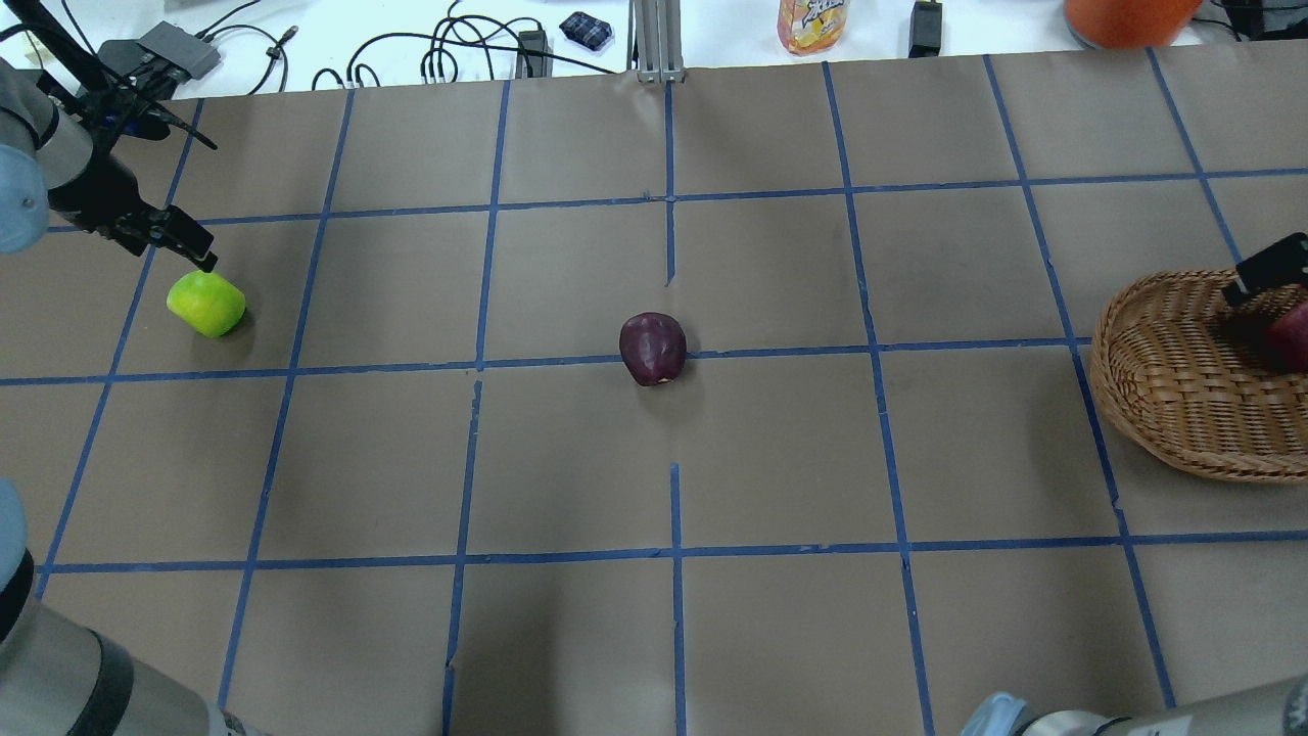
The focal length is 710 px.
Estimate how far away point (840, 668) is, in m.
0.731
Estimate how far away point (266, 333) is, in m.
0.933
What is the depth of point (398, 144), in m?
1.049
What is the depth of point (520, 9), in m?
1.272
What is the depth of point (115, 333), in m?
0.946
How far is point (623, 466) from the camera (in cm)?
83.0
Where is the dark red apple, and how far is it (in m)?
(652, 346), 0.816 m
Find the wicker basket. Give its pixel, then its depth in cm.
(1181, 389), 80.9 cm
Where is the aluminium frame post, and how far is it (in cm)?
(659, 56), 102.3 cm
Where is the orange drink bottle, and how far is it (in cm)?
(802, 27), 113.8 cm
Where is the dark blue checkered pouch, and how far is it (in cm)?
(582, 29), 120.8 cm
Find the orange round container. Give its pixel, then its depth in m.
(1096, 24), 1.113 m
